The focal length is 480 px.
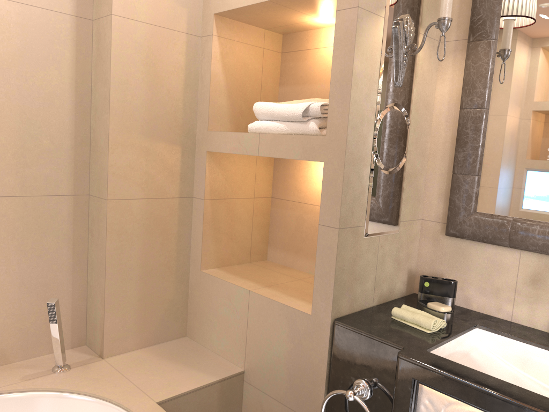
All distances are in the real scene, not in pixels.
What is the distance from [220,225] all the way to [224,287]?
281 mm

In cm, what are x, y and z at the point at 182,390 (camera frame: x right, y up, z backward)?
(-31, -62, -159)

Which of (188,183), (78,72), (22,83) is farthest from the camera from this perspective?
(188,183)

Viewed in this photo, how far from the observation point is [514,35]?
4.92 ft

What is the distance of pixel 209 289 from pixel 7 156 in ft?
2.84

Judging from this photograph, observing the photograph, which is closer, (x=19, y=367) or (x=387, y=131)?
(x=387, y=131)

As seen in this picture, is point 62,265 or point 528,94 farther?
point 62,265

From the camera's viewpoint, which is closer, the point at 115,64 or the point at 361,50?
the point at 361,50

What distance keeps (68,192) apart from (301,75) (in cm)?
104

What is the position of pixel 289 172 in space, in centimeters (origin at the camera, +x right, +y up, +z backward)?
(6, 15, -208)

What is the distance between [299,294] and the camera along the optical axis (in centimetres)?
172

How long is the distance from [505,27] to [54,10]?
1502 millimetres

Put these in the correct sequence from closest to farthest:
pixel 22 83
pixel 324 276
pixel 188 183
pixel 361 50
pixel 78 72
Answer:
pixel 361 50, pixel 324 276, pixel 22 83, pixel 78 72, pixel 188 183

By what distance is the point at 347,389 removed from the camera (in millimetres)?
1428

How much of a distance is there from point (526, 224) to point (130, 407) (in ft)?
4.45

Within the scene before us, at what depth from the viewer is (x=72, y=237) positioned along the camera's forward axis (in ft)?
5.86

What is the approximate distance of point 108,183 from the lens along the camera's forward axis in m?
1.70

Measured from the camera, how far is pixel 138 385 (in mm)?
1607

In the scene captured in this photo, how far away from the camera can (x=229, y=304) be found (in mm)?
1818

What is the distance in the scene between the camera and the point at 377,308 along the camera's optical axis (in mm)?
1594

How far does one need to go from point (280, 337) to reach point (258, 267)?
0.48 m

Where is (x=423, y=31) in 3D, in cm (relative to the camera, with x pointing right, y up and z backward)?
(50, 59, -160)

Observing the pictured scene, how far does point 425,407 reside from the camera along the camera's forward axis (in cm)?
122
